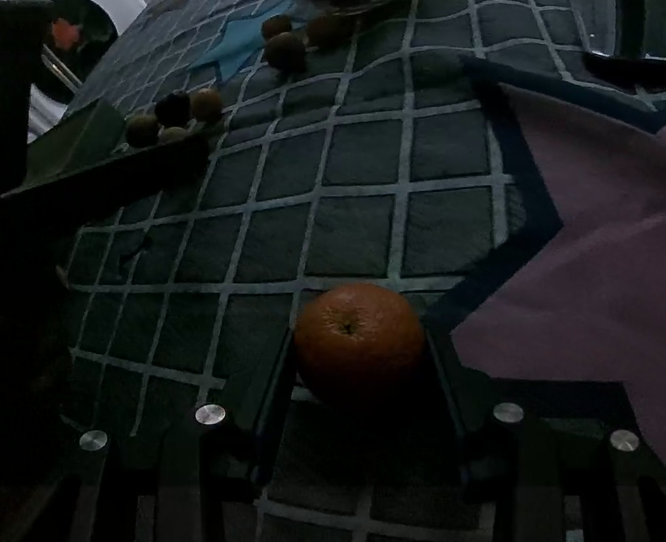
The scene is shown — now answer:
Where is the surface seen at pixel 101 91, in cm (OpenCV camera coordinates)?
(-29.8, -21.8, 41.2)

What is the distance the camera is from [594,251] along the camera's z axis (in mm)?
118

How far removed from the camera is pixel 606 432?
94 mm

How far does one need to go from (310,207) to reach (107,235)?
0.521 feet

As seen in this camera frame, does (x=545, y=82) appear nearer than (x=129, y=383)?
Yes

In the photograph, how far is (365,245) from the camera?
0.158 meters

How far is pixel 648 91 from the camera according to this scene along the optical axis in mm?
127

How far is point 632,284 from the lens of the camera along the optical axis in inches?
4.22

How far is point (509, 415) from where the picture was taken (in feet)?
0.253

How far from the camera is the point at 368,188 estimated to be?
0.553ft

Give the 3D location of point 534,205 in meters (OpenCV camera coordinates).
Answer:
(0.075, -0.023, 0.135)

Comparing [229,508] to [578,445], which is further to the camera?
[229,508]

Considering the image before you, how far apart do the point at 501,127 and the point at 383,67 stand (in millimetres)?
81

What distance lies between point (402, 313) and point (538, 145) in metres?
0.095

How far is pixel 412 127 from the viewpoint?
0.174 m

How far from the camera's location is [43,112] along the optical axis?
3.697ft

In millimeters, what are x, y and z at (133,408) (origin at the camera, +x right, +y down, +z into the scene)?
(-98, 69, 173)

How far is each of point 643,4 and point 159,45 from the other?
1.558 ft

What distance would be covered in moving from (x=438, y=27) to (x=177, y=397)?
9.37 inches

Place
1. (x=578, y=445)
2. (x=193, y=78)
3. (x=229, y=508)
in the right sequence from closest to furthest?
1. (x=578, y=445)
2. (x=229, y=508)
3. (x=193, y=78)

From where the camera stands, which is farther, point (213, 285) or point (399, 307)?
point (213, 285)

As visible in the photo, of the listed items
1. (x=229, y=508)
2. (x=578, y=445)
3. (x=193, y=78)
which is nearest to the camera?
(x=578, y=445)

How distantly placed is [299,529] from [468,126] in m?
0.174
